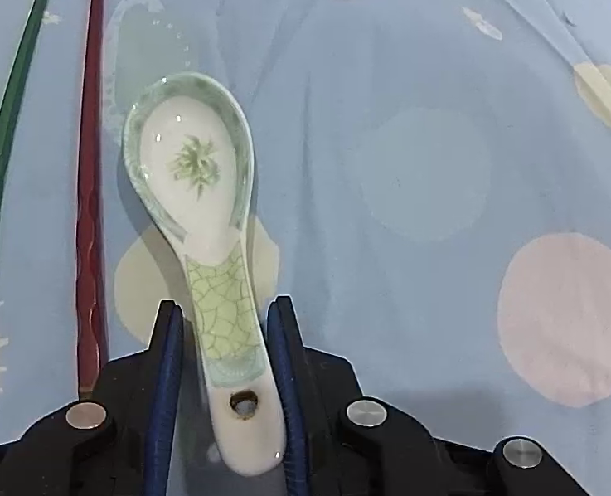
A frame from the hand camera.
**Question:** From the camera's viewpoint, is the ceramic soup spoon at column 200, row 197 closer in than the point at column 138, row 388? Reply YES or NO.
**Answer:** NO

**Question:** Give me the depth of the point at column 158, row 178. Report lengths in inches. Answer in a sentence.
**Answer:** From the viewpoint of this photo, the point at column 158, row 178 is 5.5 in away.

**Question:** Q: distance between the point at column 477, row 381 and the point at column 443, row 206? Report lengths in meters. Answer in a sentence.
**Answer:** distance from the point at column 477, row 381 to the point at column 443, row 206 is roughly 0.050 m

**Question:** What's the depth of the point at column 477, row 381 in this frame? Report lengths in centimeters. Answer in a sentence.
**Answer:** The camera sees the point at column 477, row 381 at a depth of 12.5 cm.

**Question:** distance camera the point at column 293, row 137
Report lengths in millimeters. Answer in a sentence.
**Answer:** Looking through the camera, the point at column 293, row 137 is about 154 mm away.

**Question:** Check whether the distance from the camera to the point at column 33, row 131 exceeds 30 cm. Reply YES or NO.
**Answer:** NO

